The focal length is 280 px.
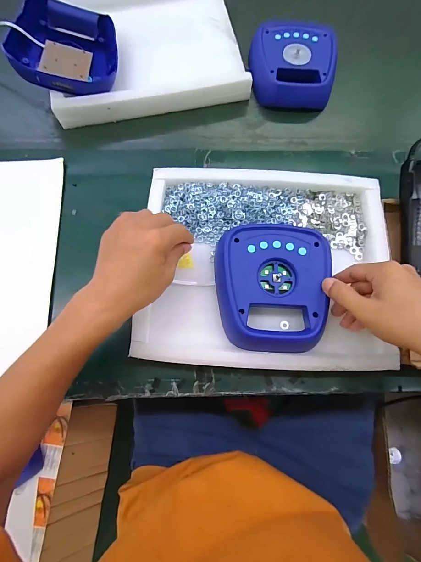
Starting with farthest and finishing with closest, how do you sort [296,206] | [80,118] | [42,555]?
1. [42,555]
2. [80,118]
3. [296,206]

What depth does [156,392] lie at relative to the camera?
0.40 meters

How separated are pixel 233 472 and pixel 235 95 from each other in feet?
2.07

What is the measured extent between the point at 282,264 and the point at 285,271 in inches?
0.41

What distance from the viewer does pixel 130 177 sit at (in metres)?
0.51

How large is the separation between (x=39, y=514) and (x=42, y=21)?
103.9 centimetres

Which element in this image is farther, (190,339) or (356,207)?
(356,207)

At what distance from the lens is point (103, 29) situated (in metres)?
0.52

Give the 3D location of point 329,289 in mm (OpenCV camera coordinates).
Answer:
(151, 11, 360)

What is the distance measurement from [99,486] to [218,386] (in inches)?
26.51

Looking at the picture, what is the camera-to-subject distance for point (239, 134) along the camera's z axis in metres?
0.52

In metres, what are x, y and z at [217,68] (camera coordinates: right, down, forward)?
(0.014, -0.417, 0.556)

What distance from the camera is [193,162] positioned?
49.3 cm

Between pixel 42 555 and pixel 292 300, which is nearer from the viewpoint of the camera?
pixel 292 300

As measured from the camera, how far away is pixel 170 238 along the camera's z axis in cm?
32.7

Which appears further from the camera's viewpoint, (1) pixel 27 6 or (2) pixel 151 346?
(1) pixel 27 6

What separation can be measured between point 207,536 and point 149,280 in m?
0.29

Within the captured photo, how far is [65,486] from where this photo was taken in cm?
72.8

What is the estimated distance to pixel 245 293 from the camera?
14.78 inches

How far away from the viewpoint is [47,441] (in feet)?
2.39

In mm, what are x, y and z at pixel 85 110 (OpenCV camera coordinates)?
(-216, -294, 490)

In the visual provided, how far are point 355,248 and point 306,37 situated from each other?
1.382 feet

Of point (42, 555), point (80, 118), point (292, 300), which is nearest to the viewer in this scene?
point (292, 300)
